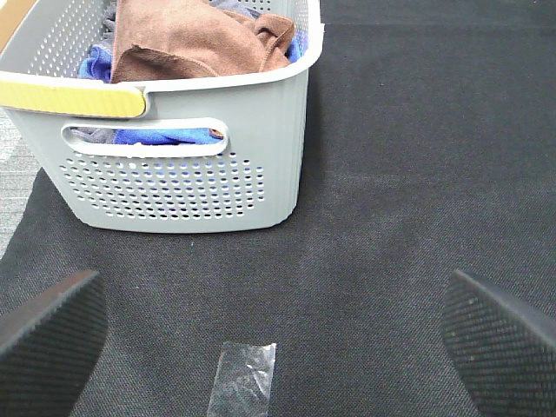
### how much to move the arm left or right and up or down so it lines up with the brown towel at (195, 40)
Use centimeters. Round it.
8 cm left and 6 cm up, then it's aligned.

### Fingertips to the grey perforated basket at (190, 174), what's the distance? Use centimeters. Round it.
I'd put it at 25 cm.

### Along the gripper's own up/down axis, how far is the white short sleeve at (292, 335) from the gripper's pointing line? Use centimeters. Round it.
I don't see the white short sleeve anywhere in the frame.

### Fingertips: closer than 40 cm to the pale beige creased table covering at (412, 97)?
The camera can't see the pale beige creased table covering from here.

### At which pixel can you see a yellow strip, and how far away, in centimeters?
(70, 97), 28 cm

### Are my finger tips less than 80 cm off from the black table covering at (417, 174)?
Yes

